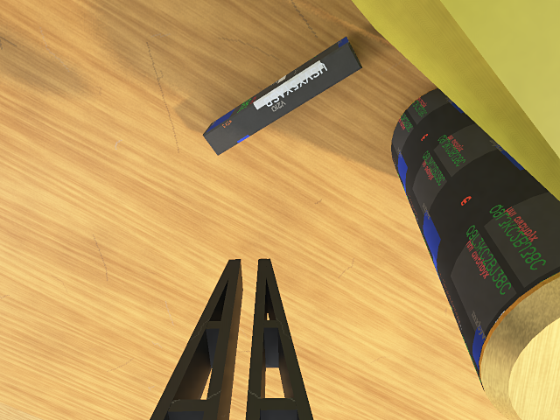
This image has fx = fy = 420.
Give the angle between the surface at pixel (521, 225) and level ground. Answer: About 90 degrees.
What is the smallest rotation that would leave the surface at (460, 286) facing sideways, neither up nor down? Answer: About 0 degrees.
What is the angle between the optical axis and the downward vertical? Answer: About 29 degrees.
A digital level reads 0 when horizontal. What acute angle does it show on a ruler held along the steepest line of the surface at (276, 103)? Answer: About 0 degrees.
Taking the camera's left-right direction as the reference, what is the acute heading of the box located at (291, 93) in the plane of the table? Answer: About 33 degrees.
